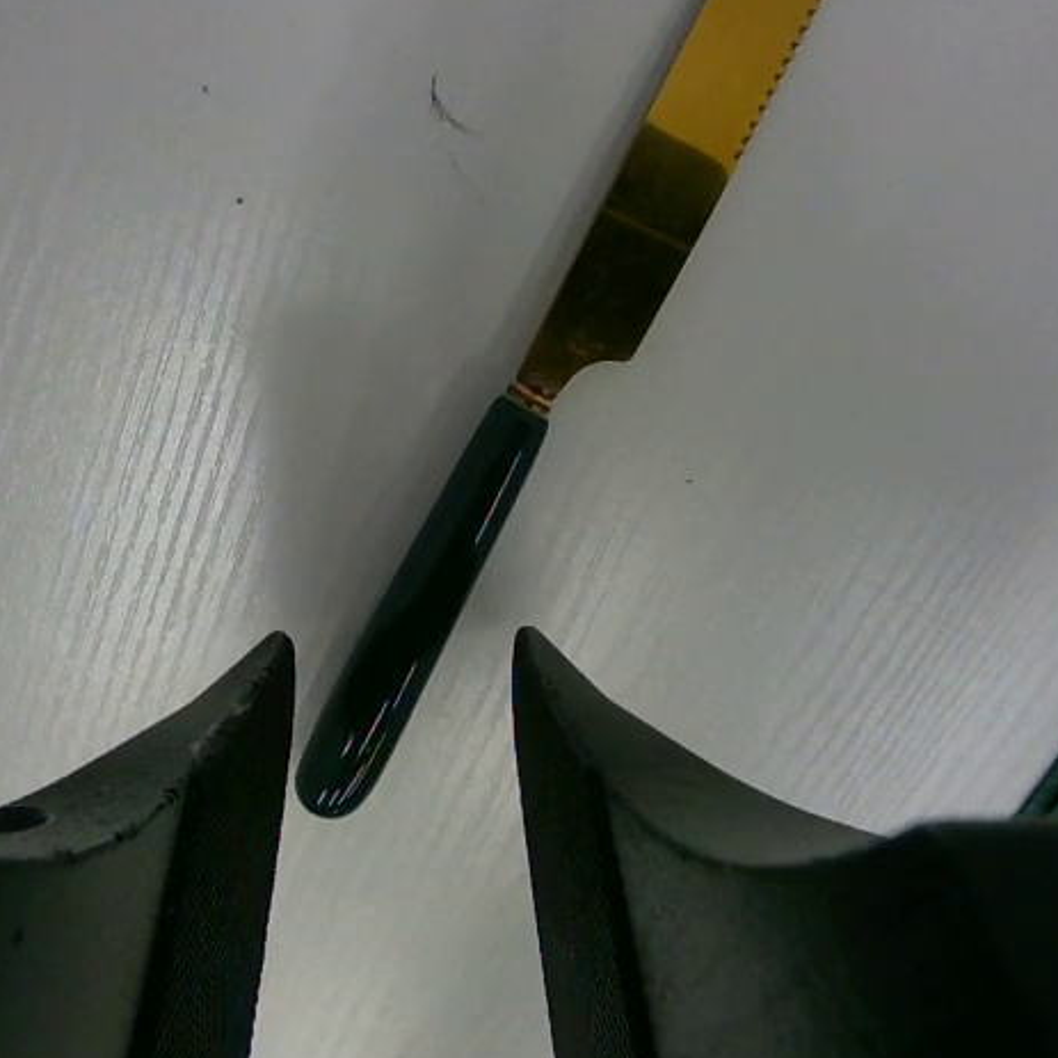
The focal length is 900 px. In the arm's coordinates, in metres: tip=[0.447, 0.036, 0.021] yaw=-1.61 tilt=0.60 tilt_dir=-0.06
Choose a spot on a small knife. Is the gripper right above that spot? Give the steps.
Small knife: at (755, 17)
Where the gripper would land: (395, 619)
Error right in the image ≈ 0.053 m
Error up in the image ≈ 0.095 m
Image right, in the arm's axes = (cos(yaw), sin(yaw)) = (cos(-1.61), sin(-1.61)) = (-0.039, -0.999)
Image up, in the arm's axes = (-sin(yaw), cos(yaw)) = (0.999, -0.039)
Move = error right × image right + error up × image up = 0.053 × (-0.039, -0.999) + 0.095 × (0.999, -0.039) = (0.093, -0.057) m
Goal = tip + move = (0.447, 0.036) + (0.093, -0.057) = (0.540, -0.021) m
Distance to move = √(0.093² + (-0.057)²) = 0.109 m
Lined up (within 0.02 m)? 0.109 ≥ 0.02, so no
